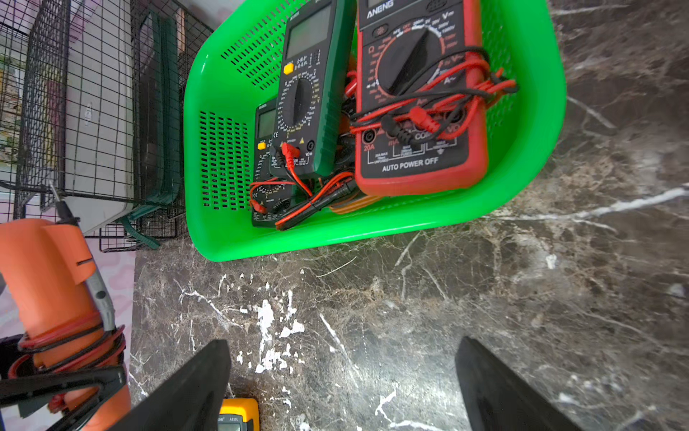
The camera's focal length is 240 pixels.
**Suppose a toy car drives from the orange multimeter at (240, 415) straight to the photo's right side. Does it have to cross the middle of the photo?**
Yes.

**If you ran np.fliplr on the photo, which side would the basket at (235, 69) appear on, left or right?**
Right.

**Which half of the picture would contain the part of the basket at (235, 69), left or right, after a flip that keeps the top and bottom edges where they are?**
Right.

